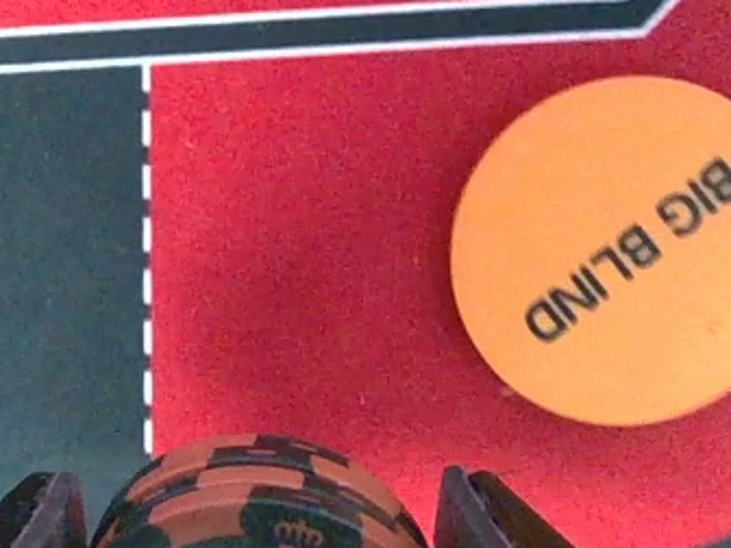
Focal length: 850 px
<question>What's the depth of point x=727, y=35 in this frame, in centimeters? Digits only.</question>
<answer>12.2</answer>
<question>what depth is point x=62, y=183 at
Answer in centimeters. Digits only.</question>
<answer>11.6</answer>
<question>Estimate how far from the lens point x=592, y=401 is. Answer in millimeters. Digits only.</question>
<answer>127</answer>
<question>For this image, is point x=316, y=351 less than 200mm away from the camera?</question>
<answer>Yes.</answer>
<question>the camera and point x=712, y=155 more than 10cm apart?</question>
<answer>Yes.</answer>
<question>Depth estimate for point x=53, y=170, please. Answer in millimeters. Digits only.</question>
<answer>116</answer>
